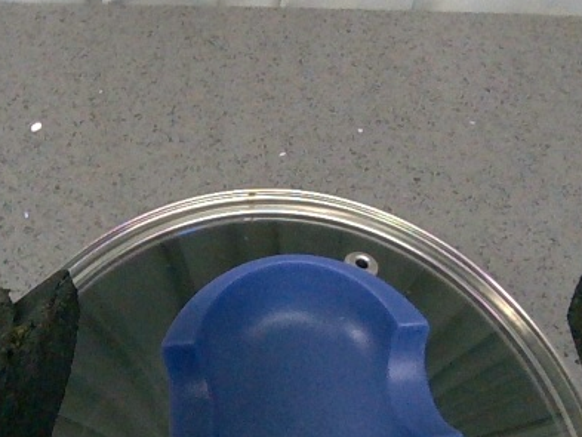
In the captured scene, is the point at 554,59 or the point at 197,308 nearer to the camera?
the point at 197,308

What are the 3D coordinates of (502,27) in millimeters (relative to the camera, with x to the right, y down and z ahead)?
(155, -140, 432)

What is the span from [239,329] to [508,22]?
1.303 feet

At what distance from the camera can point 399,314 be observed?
121 millimetres

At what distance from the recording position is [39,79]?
0.345m

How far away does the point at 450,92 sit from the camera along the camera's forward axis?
0.381 meters

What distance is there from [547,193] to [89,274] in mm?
267

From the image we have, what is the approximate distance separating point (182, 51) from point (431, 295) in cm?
25.9

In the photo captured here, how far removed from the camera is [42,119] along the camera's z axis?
326 mm

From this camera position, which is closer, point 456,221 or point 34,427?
point 34,427

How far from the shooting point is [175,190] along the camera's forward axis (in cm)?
30.7

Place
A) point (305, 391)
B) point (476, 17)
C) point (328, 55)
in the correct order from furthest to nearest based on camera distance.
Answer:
point (476, 17), point (328, 55), point (305, 391)

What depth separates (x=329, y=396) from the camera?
11.5 cm

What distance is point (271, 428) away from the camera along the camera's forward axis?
110mm

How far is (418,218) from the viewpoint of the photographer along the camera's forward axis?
0.315m

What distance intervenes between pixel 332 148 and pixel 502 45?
0.566ft

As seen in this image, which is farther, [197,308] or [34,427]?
[197,308]

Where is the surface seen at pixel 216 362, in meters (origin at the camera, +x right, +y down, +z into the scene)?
(-0.014, 0.028, 0.116)

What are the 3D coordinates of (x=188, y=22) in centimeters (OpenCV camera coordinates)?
(-7.0, -13.3, 39.3)

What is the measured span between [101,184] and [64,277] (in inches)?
8.70

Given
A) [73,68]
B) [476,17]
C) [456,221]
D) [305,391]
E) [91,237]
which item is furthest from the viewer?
[476,17]

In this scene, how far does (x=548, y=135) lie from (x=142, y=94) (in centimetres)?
25.0

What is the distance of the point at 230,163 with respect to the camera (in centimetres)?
32.2
